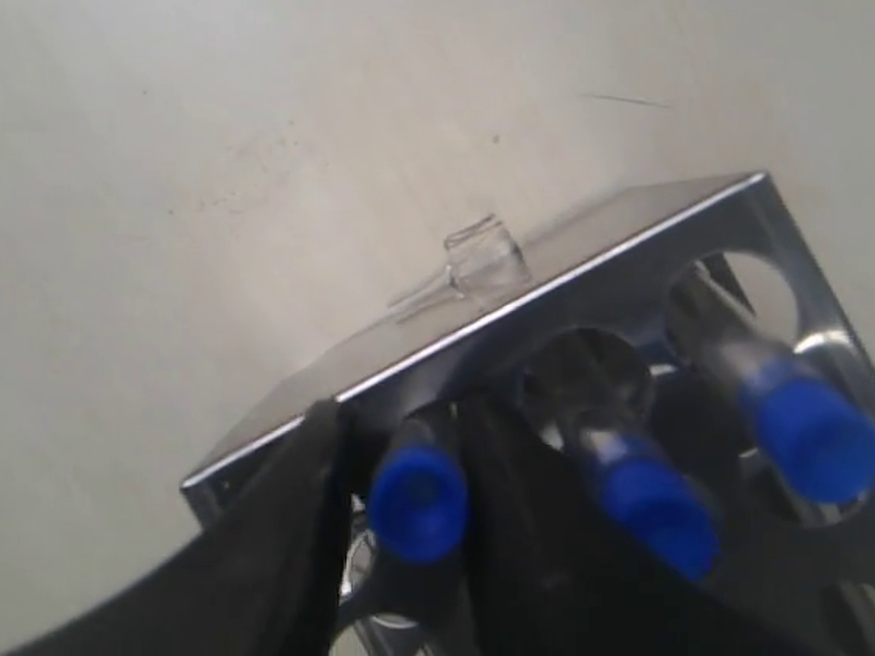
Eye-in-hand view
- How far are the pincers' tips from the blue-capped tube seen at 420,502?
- approx 2.3 cm
